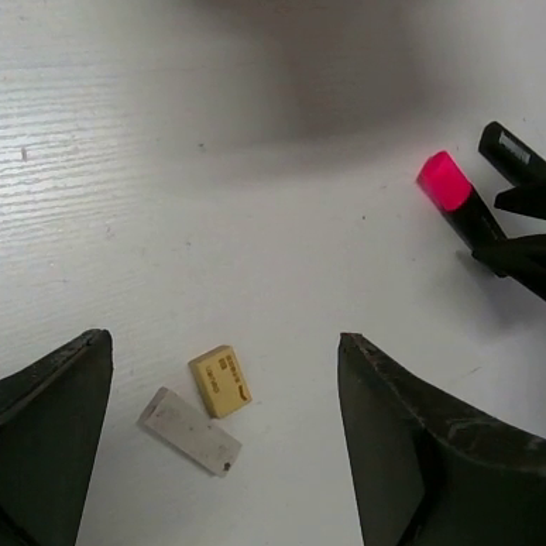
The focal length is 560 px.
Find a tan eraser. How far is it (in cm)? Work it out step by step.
Position in the image: (220, 380)
Endpoints: (207, 351), (233, 410)
Apparent size = √((233 - 207)² + (410 - 351)²) = 64 px
True size ≈ 3.4 cm
Distance from the camera = focal length · true size / apparent size = 560 · 3.4 / 64 = 29.8 cm
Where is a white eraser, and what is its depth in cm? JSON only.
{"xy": [189, 431], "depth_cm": 27.8}
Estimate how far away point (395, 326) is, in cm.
35.9
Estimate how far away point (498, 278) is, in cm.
40.7
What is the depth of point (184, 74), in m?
0.292
